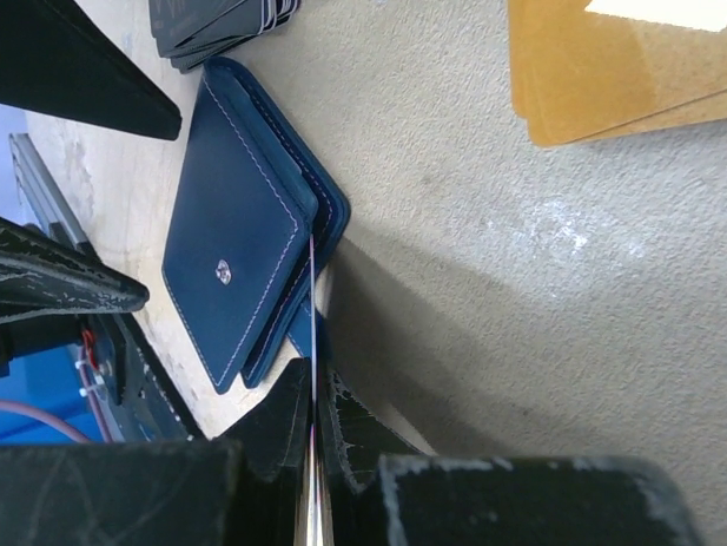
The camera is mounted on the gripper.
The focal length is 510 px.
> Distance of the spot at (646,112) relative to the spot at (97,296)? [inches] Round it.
roughly 6 inches
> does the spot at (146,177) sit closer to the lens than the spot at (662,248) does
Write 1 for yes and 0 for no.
0
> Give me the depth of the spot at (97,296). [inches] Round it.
roughly 6 inches
